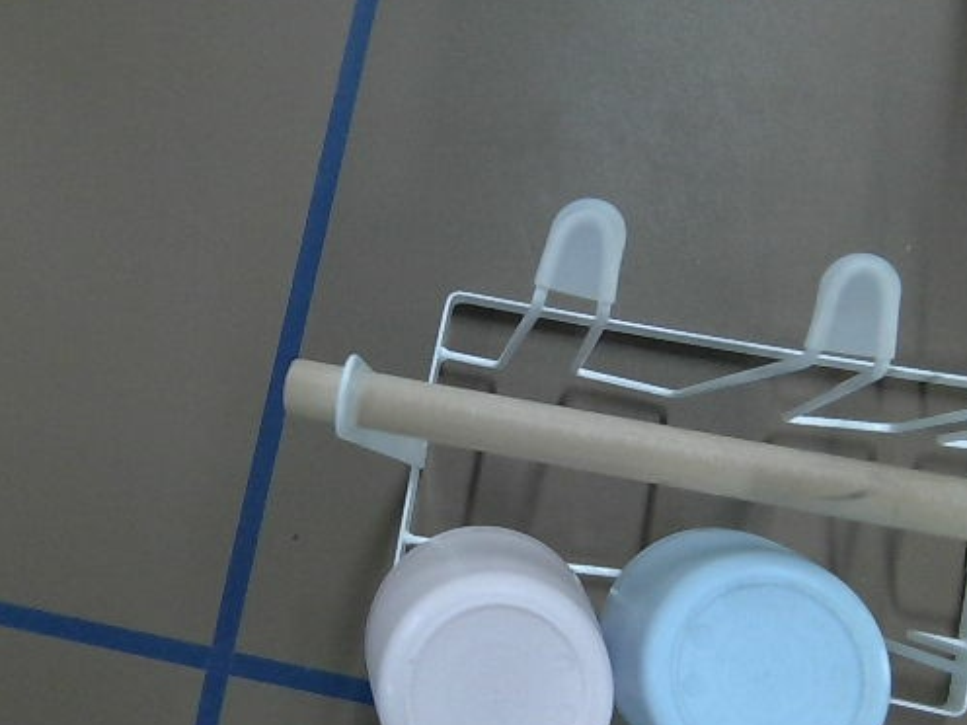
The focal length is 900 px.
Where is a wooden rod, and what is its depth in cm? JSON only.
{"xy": [624, 449], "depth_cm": 20.6}
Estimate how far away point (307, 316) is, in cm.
39.1
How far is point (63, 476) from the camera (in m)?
0.391
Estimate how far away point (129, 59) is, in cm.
40.8
